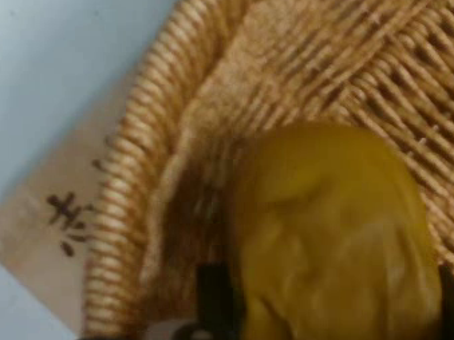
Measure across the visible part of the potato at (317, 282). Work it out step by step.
Physical size ≈ 4.1 cm
Opposite edges: (233, 294), (438, 267)
Apparent size = √((438 − 233)² + (294 − 267)²) = 207 px
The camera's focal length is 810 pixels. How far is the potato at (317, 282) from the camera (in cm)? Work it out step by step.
Depth = focal length × physical size ÷ apparent size = 810 × 4.1 ÷ 207 = 16.0 cm
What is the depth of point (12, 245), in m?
0.242
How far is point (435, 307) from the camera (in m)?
0.157
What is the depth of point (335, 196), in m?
0.164
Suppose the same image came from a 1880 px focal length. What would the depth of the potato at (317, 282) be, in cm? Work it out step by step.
Depth = focal length × physical size ÷ apparent size = 1880 × 4.1 ÷ 207 = 37.2 cm
